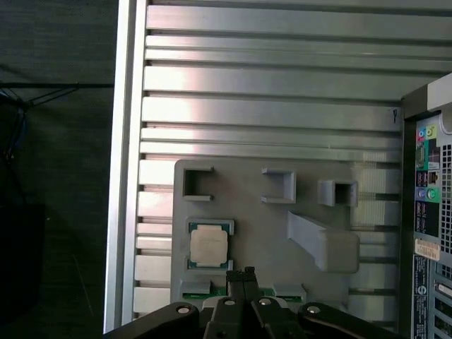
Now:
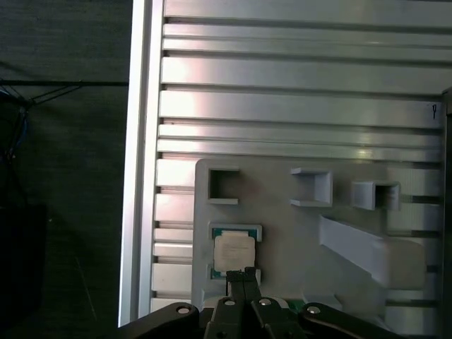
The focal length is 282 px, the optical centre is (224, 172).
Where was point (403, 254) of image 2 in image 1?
[339, 242]
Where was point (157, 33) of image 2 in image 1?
[140, 44]
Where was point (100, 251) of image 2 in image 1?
[97, 248]
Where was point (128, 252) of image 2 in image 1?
[113, 245]
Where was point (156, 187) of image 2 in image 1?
[139, 185]
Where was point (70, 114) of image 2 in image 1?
[68, 115]
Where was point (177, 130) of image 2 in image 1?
[158, 133]
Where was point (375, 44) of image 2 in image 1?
[341, 54]
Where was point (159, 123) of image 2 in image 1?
[142, 126]
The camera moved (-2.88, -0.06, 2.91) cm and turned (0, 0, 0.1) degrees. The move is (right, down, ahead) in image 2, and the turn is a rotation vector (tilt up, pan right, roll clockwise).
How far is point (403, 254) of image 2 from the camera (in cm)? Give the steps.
In image 1: (339, 242)
Lens distortion: small
Corrected for the turn = (339, 242) rotated by (0, 0, -0.1) degrees = (339, 242)
Disparity in x = 339 - 403 = -64 px
Pixels from centre = 339 - 224 = 115 px
Depth = (focal length · move right - pixels from centre · move ahead) / disparity = (282 · (-2.88) - 115 · 2.91) / (-64) = (-812.16 - 334.65) / (-64) = -1146.81 / (-64) = 17.9 cm
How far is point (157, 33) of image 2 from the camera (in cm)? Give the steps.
In image 1: (140, 44)
Lens distortion: small
Corrected for the turn = (140, 44) rotated by (0, 0, -0.1) degrees = (140, 44)
Disparity in x = 140 - 157 = -17 px
Pixels from centre = 140 - 224 = -84 px
Depth = (focal length · move right - pixels from centre · move ahead) / disparity = (282 · (-2.88) - (-84) · 2.91) / (-17) = (-812.16 - (-244.44)) / (-17) = -567.72 / (-17) = 33.4 cm
